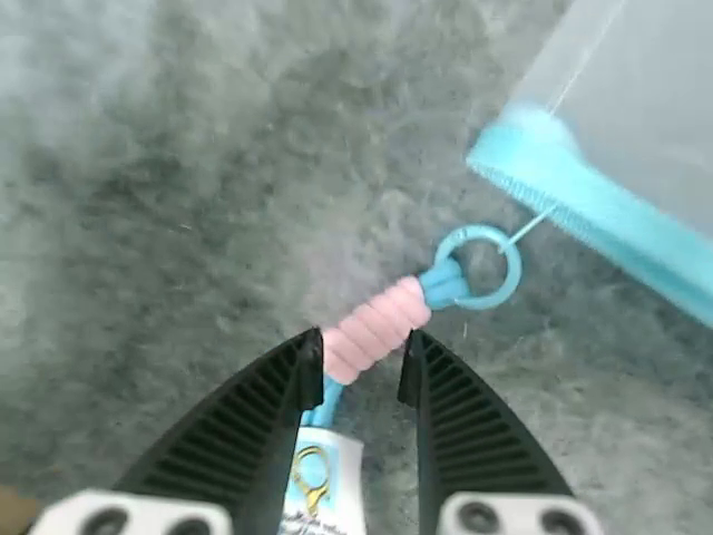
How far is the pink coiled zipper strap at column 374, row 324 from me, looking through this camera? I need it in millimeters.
about 145mm

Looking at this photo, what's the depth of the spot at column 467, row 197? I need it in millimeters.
about 142mm

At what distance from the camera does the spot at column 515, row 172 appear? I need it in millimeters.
about 138mm

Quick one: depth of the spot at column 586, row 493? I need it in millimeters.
about 148mm

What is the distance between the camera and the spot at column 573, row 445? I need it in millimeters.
about 146mm

